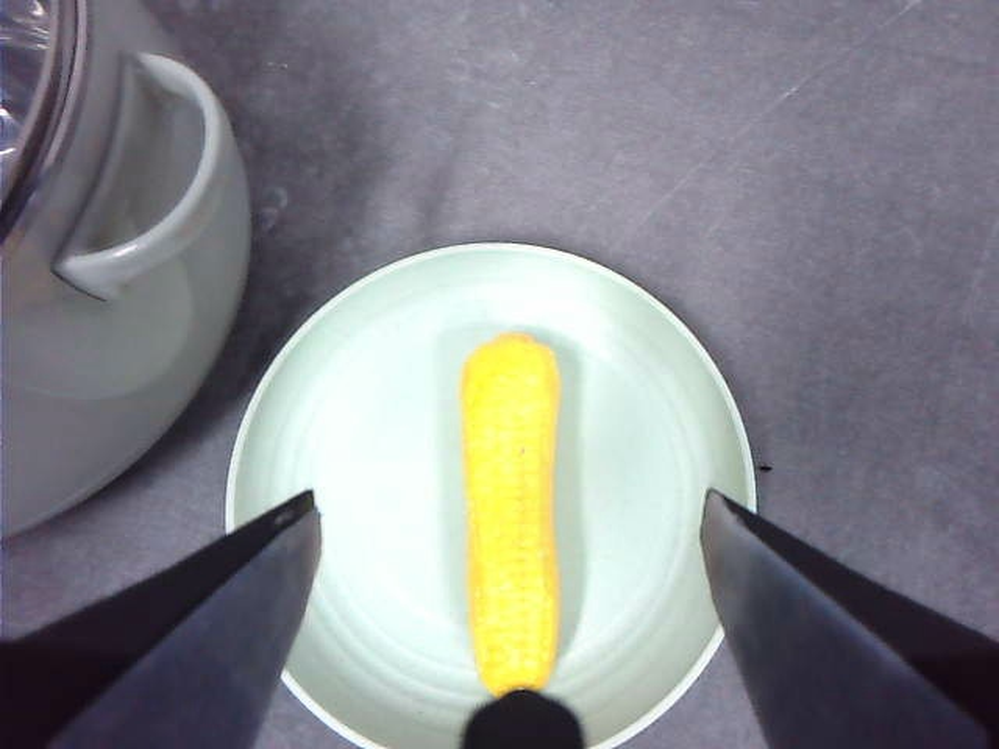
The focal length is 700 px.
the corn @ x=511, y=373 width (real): 3.1 cm.
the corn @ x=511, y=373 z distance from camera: 26.8 cm.
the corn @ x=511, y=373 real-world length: 13.0 cm.
